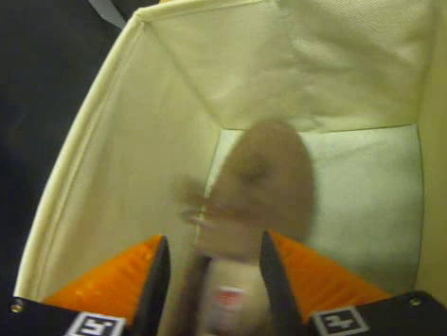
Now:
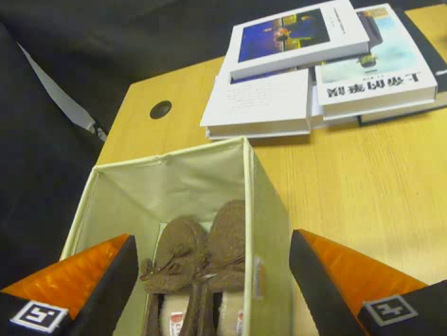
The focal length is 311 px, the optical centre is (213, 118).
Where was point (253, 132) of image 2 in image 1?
hidden
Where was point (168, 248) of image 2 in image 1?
[237, 171]
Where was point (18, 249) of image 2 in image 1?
[25, 169]
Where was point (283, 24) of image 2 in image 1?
out of view
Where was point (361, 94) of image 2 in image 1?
out of view
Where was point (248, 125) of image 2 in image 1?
hidden
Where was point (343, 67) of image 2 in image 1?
out of view
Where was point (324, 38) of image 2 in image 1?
out of view
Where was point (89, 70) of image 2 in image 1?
out of view
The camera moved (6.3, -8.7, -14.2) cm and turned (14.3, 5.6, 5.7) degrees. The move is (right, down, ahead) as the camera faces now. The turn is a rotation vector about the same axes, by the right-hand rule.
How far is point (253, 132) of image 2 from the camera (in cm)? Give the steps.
In image 1: hidden, so can't triangulate
Depth by eye ~ 45.3 cm
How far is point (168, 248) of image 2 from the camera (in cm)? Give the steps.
In image 1: (237, 171)
Lens distortion: too large to triangulate
Depth by eye ~ 36.0 cm
